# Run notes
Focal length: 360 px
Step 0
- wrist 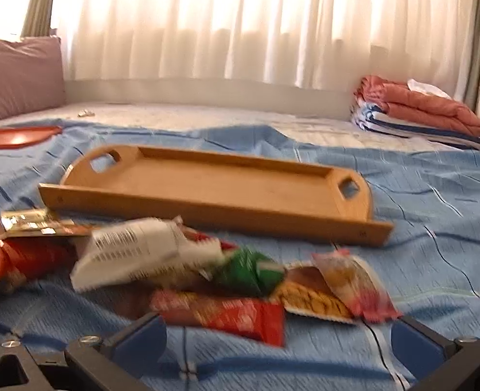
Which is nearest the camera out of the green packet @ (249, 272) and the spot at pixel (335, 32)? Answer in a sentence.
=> Looking at the green packet @ (249, 272) and the spot at pixel (335, 32), what sits nearer the lens is the green packet @ (249, 272).
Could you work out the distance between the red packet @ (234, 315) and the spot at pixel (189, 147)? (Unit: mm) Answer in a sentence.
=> From the red packet @ (234, 315) to the spot at pixel (189, 147) it is 532 millimetres.
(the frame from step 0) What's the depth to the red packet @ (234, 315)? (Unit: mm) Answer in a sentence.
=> The photo places the red packet @ (234, 315) at a depth of 190 millimetres.
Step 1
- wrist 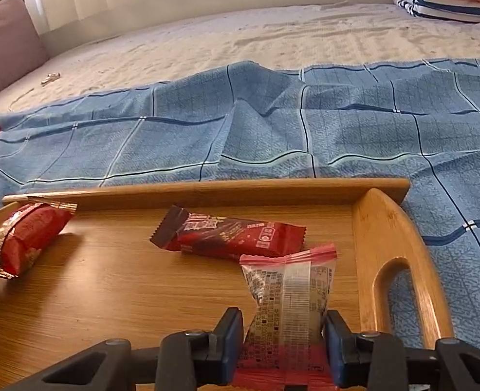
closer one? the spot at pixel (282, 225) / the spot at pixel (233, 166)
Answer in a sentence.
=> Comparing how far the spot at pixel (282, 225) and the spot at pixel (233, 166) are from the camera, the nearer is the spot at pixel (282, 225).
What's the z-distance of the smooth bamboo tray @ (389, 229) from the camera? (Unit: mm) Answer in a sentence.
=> The photo places the smooth bamboo tray @ (389, 229) at a depth of 195 millimetres.
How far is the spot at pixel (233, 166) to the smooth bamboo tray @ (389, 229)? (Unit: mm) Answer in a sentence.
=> The vector from the spot at pixel (233, 166) to the smooth bamboo tray @ (389, 229) has a length of 155 millimetres.
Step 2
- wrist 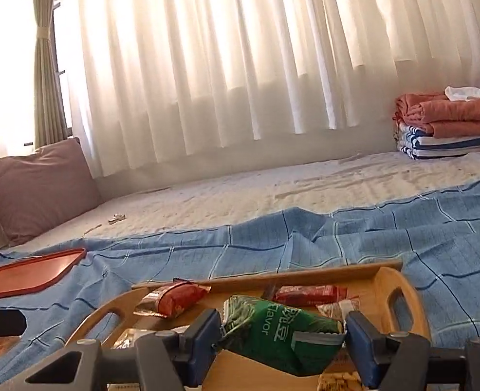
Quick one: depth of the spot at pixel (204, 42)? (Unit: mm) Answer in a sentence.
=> The camera is separated from the spot at pixel (204, 42) by 1613 millimetres.
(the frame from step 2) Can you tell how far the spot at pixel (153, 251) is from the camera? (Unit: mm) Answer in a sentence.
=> The scene depth at the spot at pixel (153, 251) is 686 millimetres.
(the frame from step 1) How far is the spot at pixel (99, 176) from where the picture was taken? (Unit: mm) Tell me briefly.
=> The spot at pixel (99, 176) sits 359 millimetres from the camera.
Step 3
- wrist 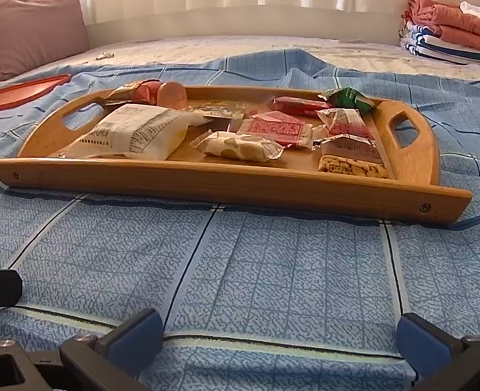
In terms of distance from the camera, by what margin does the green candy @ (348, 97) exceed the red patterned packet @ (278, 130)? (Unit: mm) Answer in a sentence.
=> Relative to the camera, the green candy @ (348, 97) is deeper than the red patterned packet @ (278, 130) by 69 millimetres.
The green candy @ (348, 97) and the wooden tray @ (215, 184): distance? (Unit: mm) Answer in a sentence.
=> From the green candy @ (348, 97) to the wooden tray @ (215, 184) it is 228 millimetres.
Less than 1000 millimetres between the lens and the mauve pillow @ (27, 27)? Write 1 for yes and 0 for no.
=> 0
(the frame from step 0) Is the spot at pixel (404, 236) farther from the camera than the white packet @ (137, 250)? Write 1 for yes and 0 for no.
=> 1
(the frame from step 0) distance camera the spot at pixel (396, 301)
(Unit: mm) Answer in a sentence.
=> Seen from the camera, the spot at pixel (396, 301) lies at a depth of 235 millimetres.
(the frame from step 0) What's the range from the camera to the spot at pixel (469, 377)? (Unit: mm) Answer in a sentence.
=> The camera sees the spot at pixel (469, 377) at a depth of 59 millimetres.
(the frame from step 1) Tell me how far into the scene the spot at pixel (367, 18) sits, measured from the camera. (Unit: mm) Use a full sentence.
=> The distance between the camera and the spot at pixel (367, 18) comes out to 915 millimetres.
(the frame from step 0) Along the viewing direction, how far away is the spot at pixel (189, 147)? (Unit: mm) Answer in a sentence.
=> From the look of it, the spot at pixel (189, 147) is 689 millimetres from the camera.
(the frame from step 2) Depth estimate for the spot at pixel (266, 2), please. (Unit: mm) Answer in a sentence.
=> The spot at pixel (266, 2) appears at a camera distance of 1515 millimetres.
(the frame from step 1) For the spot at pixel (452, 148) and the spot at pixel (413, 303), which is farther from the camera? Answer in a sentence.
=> Of the two, the spot at pixel (452, 148) and the spot at pixel (413, 303), the farther is the spot at pixel (452, 148).
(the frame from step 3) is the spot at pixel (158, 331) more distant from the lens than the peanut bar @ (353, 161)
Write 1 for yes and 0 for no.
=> 0
